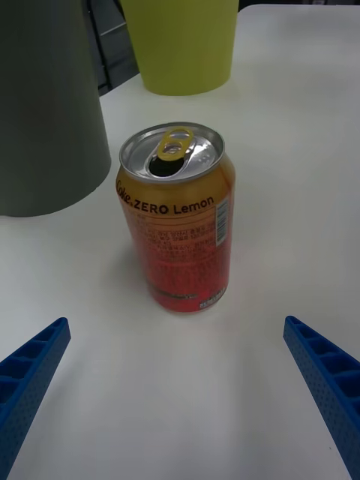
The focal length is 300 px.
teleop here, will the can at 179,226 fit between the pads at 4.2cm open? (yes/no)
No.
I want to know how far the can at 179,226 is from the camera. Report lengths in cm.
15cm.
